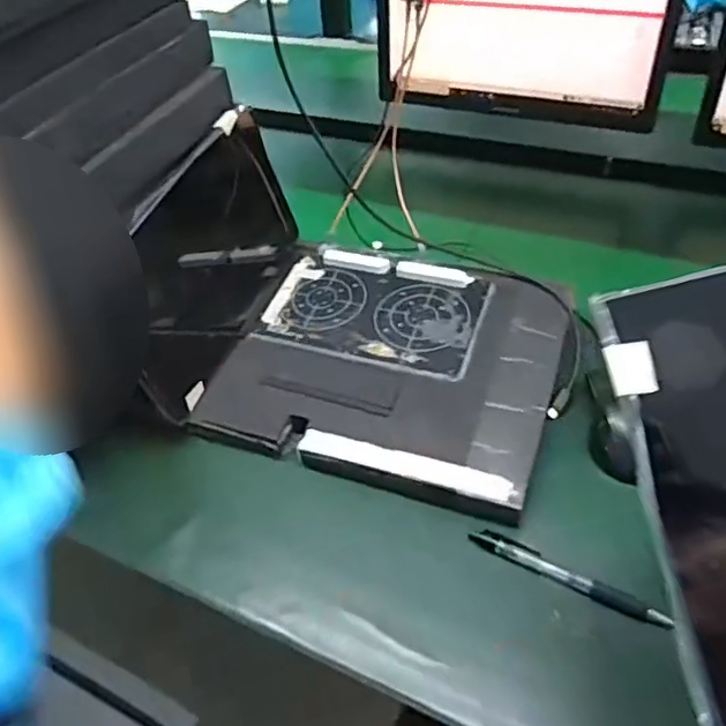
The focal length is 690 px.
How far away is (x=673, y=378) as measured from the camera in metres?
0.351

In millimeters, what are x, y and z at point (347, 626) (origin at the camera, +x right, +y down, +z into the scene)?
(-12, 185, 508)

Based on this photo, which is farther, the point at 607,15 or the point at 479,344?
the point at 607,15

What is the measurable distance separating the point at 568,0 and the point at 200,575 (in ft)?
2.465

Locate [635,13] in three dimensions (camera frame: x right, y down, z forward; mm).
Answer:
(309, -398, 768)

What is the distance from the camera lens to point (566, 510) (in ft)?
1.773

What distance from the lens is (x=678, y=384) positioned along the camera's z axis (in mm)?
351

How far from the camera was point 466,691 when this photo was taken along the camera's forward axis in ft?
1.561

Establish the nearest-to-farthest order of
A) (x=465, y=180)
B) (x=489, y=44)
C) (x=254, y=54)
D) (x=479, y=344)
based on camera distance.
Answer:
1. (x=479, y=344)
2. (x=489, y=44)
3. (x=465, y=180)
4. (x=254, y=54)

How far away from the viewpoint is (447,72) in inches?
35.70

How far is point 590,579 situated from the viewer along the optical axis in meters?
0.508

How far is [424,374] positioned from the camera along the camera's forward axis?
61.2 centimetres

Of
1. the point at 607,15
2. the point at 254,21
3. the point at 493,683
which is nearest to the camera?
the point at 493,683

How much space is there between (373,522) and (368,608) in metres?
0.065

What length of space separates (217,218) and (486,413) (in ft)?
1.343

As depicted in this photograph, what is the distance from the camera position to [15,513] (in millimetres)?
302

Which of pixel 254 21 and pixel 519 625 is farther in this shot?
pixel 254 21

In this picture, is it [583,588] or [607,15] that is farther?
[607,15]

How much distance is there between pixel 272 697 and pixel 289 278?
28.46 inches

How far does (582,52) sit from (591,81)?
3.7cm

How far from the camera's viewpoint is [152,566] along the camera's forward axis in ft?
1.766

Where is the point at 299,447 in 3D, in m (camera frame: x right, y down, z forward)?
(-0.054, 0.070, 0.583)

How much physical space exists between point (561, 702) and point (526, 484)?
0.494 ft
